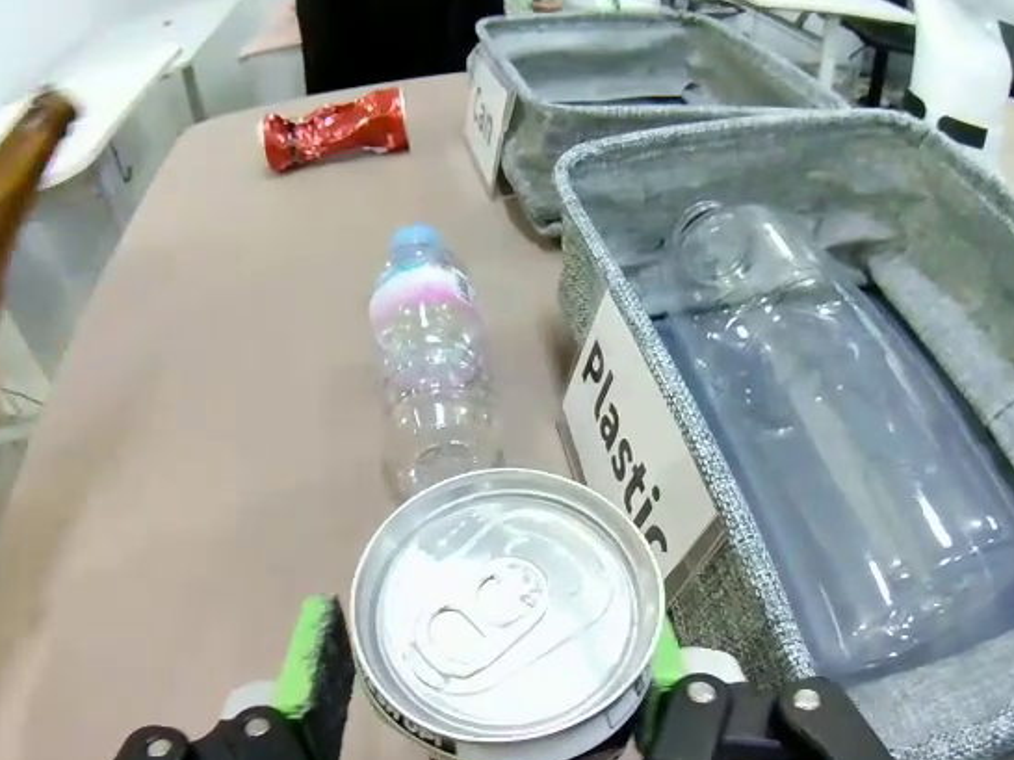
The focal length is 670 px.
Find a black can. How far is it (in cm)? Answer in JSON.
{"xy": [504, 617], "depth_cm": 11.0}
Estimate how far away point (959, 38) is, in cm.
41.6
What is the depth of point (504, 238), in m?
0.416
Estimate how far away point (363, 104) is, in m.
0.505
